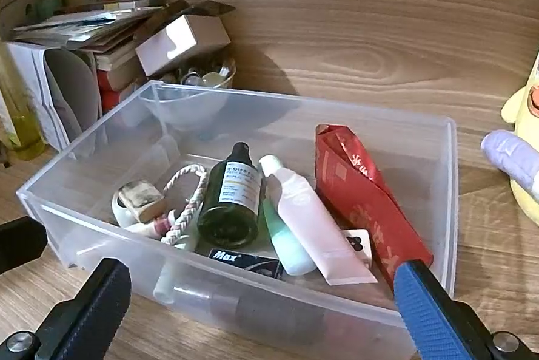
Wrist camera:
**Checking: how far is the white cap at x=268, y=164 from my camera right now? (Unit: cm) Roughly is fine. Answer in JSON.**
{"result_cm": 30}

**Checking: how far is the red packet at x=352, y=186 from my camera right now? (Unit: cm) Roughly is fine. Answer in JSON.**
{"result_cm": 24}

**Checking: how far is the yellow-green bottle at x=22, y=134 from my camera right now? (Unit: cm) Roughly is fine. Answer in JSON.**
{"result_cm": 38}

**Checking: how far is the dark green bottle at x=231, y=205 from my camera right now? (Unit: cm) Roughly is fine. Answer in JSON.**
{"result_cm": 24}

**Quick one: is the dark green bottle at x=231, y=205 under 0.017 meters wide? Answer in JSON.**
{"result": false}

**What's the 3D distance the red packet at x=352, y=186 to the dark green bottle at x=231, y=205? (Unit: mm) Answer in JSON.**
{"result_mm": 79}

